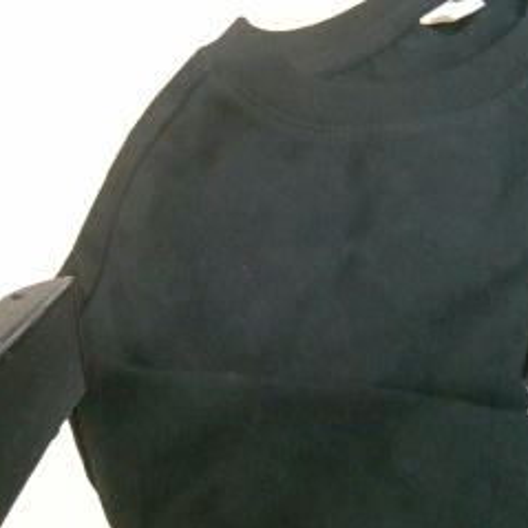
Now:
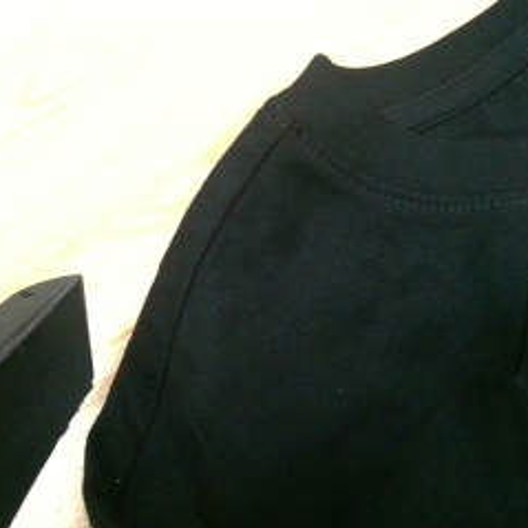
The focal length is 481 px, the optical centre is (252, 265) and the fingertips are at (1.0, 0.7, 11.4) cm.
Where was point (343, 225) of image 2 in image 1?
[254, 146]
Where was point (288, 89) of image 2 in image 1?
[214, 42]
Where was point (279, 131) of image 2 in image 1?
[204, 71]
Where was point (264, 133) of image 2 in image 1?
[193, 73]
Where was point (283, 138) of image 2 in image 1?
[207, 76]
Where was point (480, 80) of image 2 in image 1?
[371, 41]
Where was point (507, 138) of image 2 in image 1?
[386, 82]
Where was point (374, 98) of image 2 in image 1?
[285, 52]
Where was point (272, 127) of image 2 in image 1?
[200, 68]
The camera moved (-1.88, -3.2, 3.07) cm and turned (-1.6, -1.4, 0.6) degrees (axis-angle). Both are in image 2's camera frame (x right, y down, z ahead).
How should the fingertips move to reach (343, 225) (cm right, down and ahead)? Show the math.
Same point in image 1: (254, 146)
Lens distortion: small
With the camera's turn undone = (254, 146) rotated by (1.6, 1.4, -0.6) degrees = (264, 132)
Shift in y = 132 - 225 = -93 px
Pixels from centre = 132 - 265 = -133 px
Depth = (focal length * move down - pixels from centre * move ahead) / shift = (481 * (-3.2) - (-133) * 3.07) / (-93) = (-1539.2 - (-408.31)) / (-93) = -1130.89 / (-93) = 12.2 cm
Right of the camera = (x - centre x) * depth / focal length = (343 - 252) * 12.2 / 481 = 2.3 cm
Down from the camera = (y - centre y) * depth / focal length = (225 - 265) * 12.2 / 481 = -1.0 cm
Offset = (right, down, depth) - fingertips = (2.3, -1.0, 12.2) - (1.0, 0.7, 11.4) = (1.3, -1.7, 0.8) cm
Is that point where the fingertips would close? maybe
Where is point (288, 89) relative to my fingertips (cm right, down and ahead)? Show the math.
Same point in image 1: (214, 42)
Lens distortion: small
With the camera's turn undone = (214, 42) rotated by (1.6, 1.4, -0.6) degrees = (223, 26)
Shift in x = 223 - 288 = -65 px
Pixels from centre = 223 - 252 = -29 px
Depth = (focal length * move right - pixels from centre * move ahead) / shift = (481 * (-1.88) - (-29) * 3.07) / (-65) = (-904.28 - (-89.03)) / (-65) = -815.25 / (-65) = 12.5 cm
Right of the camera = (x - centre x) * depth / focal length = (288 - 252) * 12.5 / 481 = 0.9 cm
Down from the camera = (y - centre y) * depth / focal length = (89 - 265) * 12.5 / 481 = -4.6 cm
Offset = (right, down, depth) - fingertips = (0.9, -4.6, 12.5) - (1.0, 0.7, 11.4) = (-0.1, -5.3, 1.1) cm
Is that point where the fingertips would close? no
